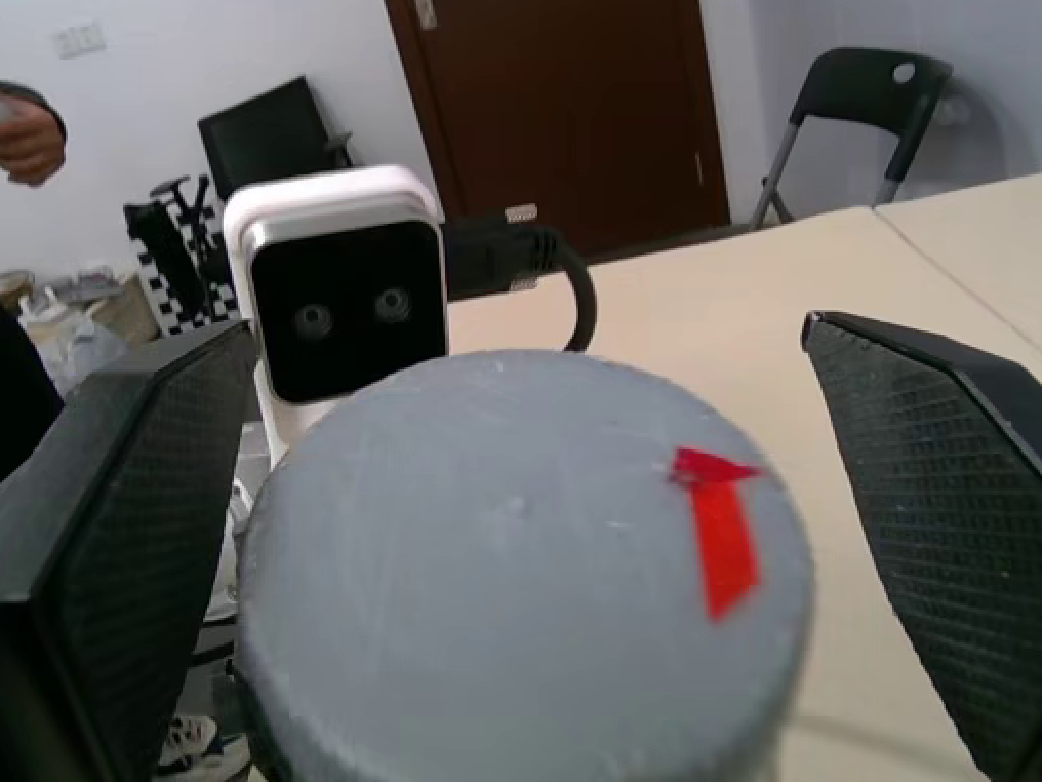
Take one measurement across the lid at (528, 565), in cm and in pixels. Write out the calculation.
Physical span ~ 5.2 cm
Endpoints: (243, 565), (813, 565)
Span in the image = 813 - 243 = 570 px
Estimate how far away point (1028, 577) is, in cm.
6.4
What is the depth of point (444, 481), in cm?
7.3
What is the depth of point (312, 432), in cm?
8.4
